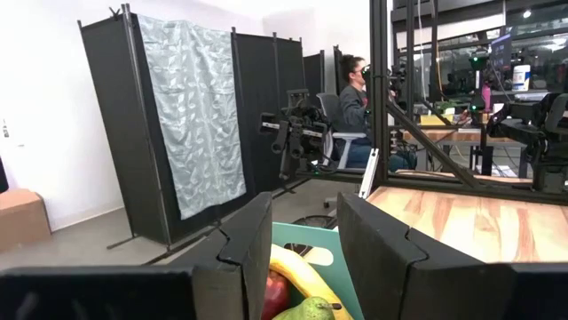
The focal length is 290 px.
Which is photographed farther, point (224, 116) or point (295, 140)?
point (224, 116)

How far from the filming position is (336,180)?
88.9 cm

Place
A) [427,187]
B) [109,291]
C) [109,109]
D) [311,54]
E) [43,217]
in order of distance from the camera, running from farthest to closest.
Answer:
[311,54], [43,217], [109,109], [427,187], [109,291]

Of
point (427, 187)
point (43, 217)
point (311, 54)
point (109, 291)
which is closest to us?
point (109, 291)

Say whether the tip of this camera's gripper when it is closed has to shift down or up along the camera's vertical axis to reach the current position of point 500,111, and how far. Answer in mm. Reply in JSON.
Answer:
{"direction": "up", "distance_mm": 144}

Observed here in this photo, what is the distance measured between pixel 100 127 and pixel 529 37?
494.4 centimetres

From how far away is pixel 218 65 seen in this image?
2.317 metres

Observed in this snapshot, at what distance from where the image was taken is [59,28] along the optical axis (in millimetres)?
2345

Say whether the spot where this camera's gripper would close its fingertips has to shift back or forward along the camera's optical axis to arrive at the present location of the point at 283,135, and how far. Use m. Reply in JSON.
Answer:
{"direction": "forward", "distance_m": 0.644}

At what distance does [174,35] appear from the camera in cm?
201.3

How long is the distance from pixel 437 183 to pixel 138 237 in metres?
2.213

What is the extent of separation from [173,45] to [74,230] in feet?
5.929

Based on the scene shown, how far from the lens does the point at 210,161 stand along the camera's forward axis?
226.9cm

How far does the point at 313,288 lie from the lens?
276mm

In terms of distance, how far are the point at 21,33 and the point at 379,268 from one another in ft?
10.024

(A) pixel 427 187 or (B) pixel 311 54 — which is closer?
(A) pixel 427 187

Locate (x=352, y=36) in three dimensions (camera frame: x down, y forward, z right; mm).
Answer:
(-1434, 3419, 844)

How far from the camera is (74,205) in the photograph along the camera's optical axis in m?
2.502

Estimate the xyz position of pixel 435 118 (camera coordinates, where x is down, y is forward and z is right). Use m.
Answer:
(-0.252, 1.850, 0.989)

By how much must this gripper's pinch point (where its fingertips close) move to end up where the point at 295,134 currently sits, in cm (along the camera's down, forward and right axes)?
(-8.1, 67.2, 2.8)

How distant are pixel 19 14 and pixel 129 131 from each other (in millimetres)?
1312

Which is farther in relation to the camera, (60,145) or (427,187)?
(60,145)

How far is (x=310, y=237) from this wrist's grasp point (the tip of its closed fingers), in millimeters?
230

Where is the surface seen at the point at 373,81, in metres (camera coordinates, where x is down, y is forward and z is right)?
(-0.202, 0.764, 0.242)

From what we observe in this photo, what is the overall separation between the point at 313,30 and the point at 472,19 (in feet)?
8.045

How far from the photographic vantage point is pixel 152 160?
1.907 m

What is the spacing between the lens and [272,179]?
9.279ft
